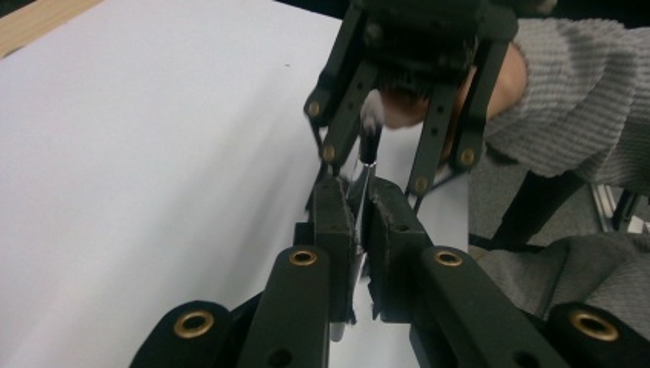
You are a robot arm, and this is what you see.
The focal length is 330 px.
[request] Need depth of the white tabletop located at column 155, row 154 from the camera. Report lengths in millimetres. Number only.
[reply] 304
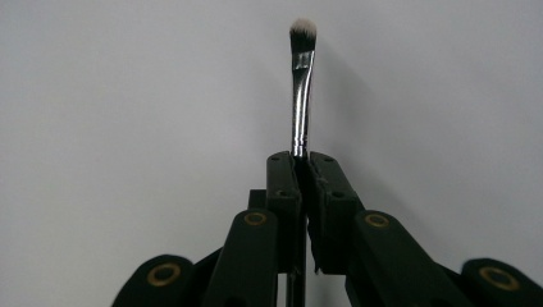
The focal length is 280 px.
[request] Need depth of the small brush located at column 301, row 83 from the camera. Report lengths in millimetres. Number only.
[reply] 88
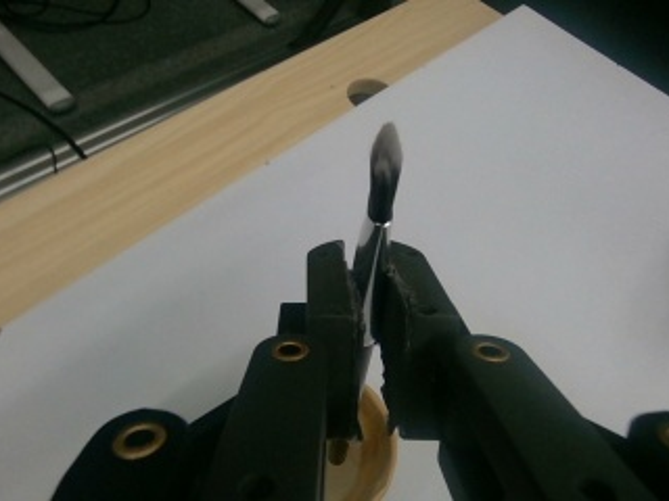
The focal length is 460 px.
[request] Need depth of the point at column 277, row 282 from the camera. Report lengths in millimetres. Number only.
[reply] 290
